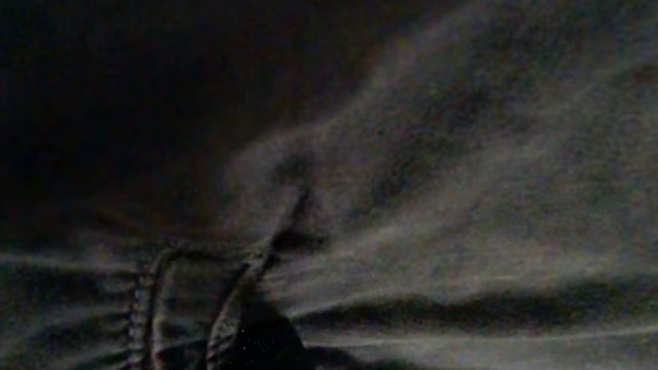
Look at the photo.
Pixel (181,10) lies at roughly 6.8 centimetres from the camera.
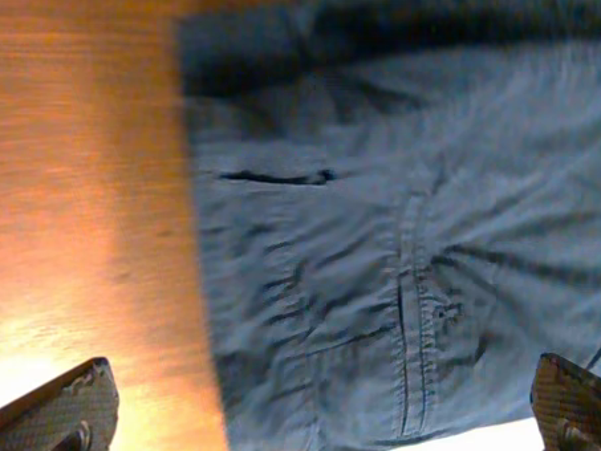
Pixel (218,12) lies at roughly 17.4 centimetres from the camera.
